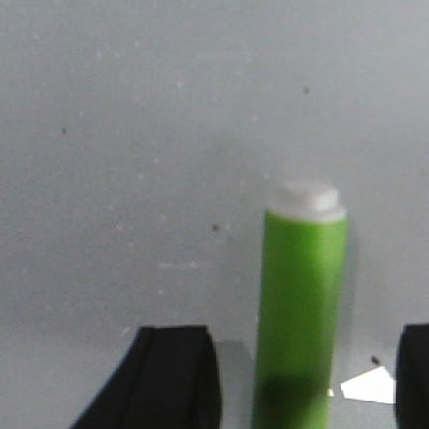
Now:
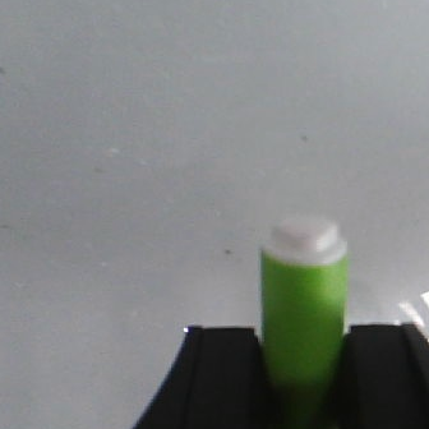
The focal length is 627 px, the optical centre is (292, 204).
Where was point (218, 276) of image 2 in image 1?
[191, 255]
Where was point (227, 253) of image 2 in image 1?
[200, 228]
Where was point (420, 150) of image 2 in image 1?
[426, 99]
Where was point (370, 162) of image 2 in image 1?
[367, 116]
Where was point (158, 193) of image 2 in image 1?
[116, 158]
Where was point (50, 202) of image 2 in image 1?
out of view
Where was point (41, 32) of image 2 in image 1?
out of view
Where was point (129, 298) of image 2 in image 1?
[86, 283]
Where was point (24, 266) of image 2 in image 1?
out of view
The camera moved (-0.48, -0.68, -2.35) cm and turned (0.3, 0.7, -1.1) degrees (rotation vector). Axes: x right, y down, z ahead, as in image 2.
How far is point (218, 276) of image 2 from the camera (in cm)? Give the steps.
Match in image 1: (191, 255)
Lens distortion: small
Without the rotation = (191, 255) rotated by (-0.3, -0.7, 1.1) degrees = (182, 256)
Shift in x = 182 - 218 = -36 px
Pixels from centre = 182 - 292 = -110 px
Depth = (focal length × move right - pixels from centre × move ahead) / shift = (627 × (-0.48) - (-110) × (-2.35)) / (-36) = (-300.96 - 258.5) / (-36) = -559.46 / (-36) = 15.5 cm
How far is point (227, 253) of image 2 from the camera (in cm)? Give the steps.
Match in image 1: (200, 228)
Lens distortion: small
Without the rotation = (200, 228) rotated by (-0.3, -0.7, 1.1) degrees = (192, 229)
Shift in x = 192 - 227 = -35 px
Pixels from centre = 192 - 292 = -100 px
Depth = (focal length × move right - pixels from centre × move ahead) / shift = (627 × (-0.48) - (-100) × (-2.35)) / (-35) = (-300.96 - 235) / (-35) = -535.96 / (-35) = 15.3 cm
